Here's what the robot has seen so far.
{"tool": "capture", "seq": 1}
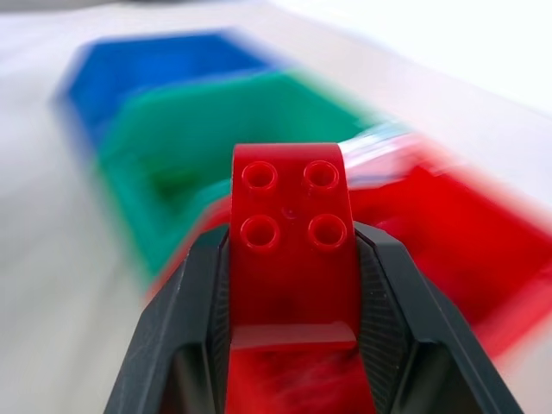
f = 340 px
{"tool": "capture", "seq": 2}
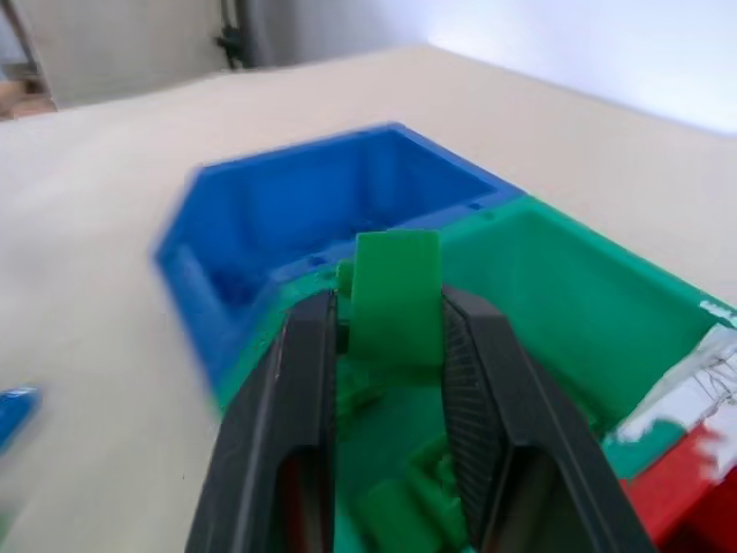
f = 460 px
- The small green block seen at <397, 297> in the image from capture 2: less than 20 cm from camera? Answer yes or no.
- Yes.
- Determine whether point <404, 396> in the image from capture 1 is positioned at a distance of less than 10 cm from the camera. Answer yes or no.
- Yes.
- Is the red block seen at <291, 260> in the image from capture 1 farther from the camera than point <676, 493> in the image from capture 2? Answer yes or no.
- No.
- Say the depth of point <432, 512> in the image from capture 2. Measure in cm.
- 15.5 cm.
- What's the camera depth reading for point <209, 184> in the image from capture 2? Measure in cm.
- 25.6 cm.
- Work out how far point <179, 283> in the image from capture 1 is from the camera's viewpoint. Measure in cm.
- 6.4 cm.
